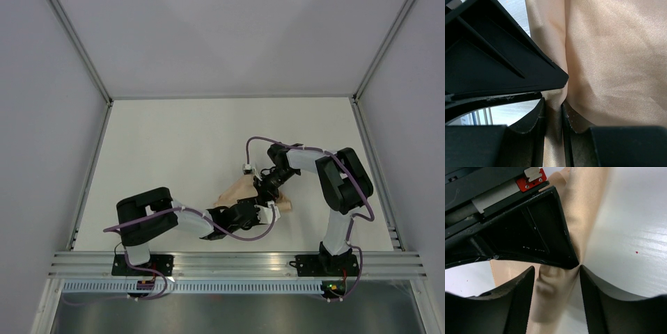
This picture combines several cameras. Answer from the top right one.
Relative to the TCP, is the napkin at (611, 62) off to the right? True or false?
True.
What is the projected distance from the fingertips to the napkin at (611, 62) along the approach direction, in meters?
Close to 0.01 meters.
